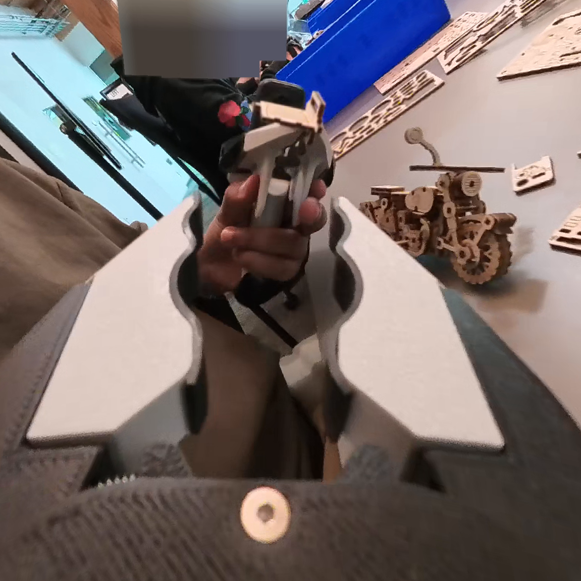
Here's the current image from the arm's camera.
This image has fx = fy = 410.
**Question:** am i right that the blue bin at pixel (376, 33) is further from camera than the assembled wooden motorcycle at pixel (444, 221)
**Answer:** yes

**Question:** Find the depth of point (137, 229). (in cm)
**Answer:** 48.6 cm

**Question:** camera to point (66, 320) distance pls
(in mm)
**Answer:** 82 mm

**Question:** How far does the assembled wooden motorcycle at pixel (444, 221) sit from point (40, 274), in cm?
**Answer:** 28.5 cm

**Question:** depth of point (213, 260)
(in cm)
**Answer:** 33.6 cm

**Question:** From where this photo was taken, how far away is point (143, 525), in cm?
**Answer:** 5.3 cm

